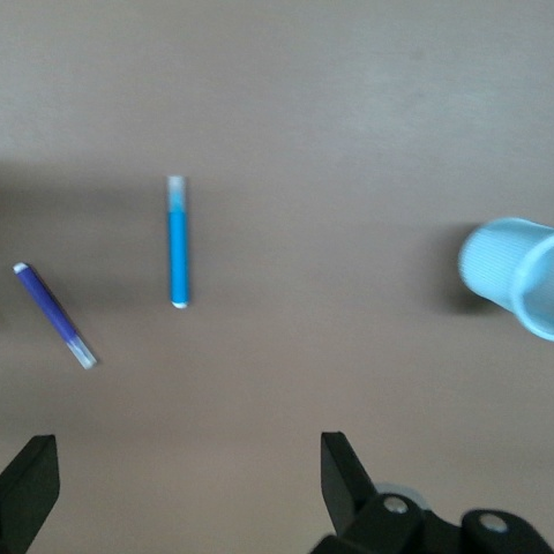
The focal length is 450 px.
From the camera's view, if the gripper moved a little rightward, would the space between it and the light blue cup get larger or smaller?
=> smaller
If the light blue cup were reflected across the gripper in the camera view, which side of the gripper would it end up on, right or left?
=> left
